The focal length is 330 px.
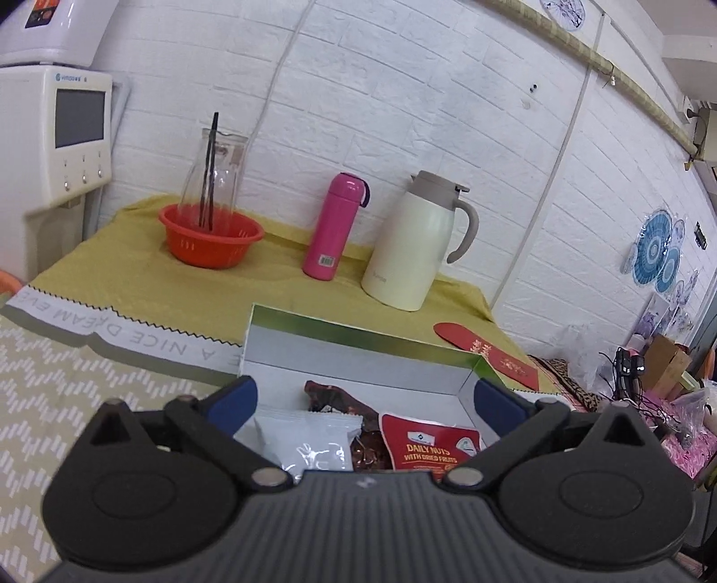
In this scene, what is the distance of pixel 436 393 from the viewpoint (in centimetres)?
40.6

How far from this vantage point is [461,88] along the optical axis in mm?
577

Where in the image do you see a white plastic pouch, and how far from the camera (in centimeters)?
(309, 442), 21.9 centimeters

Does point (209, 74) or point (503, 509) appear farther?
point (209, 74)

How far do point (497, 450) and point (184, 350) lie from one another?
1.046 feet

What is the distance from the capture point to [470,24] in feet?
1.67

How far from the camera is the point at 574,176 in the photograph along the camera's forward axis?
721 millimetres

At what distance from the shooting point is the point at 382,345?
35.4cm

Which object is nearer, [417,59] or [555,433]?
[555,433]

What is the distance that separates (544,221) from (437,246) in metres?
0.38

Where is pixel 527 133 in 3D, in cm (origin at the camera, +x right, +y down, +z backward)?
(36.8, -38.5, -65.0)

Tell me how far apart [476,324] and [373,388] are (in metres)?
0.41

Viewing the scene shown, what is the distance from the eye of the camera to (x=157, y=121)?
474mm

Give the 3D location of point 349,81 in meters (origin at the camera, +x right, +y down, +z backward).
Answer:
(-0.038, -0.409, -0.534)

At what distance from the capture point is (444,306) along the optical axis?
2.433ft

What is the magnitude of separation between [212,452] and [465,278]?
2.546 ft

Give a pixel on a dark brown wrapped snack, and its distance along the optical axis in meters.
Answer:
[334, 399], 0.295 meters

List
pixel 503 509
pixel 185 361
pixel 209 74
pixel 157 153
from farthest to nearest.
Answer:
pixel 157 153
pixel 209 74
pixel 185 361
pixel 503 509

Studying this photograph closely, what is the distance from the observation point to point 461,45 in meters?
0.53
